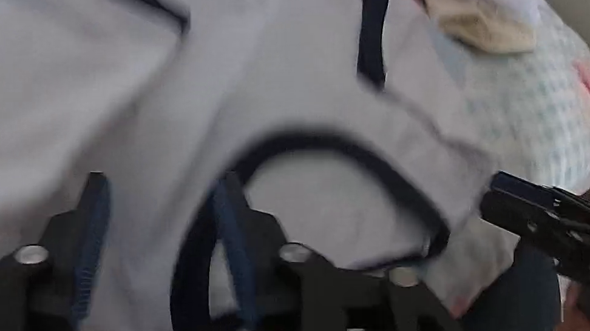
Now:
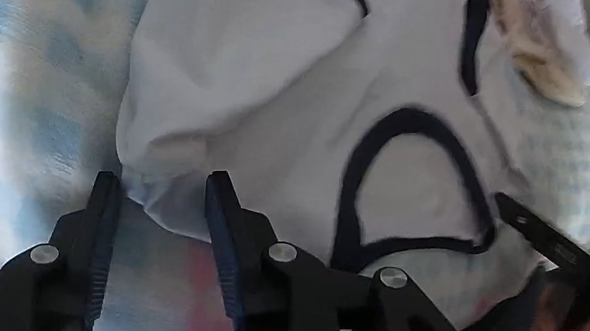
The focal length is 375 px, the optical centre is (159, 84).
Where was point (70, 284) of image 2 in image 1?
on the gripper
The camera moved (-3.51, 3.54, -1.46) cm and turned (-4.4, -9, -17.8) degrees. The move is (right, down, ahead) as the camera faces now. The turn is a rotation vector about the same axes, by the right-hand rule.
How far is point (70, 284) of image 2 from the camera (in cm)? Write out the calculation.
In image 1: it moves with the camera, so can't triangulate
Estimated depth ~ 7.2 cm
